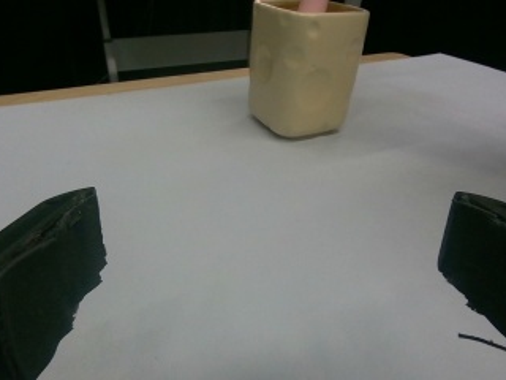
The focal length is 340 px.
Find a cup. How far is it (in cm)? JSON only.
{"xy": [307, 45], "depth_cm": 27.4}
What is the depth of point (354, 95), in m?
0.437
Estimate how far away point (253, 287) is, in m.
0.189
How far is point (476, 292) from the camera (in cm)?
7.8
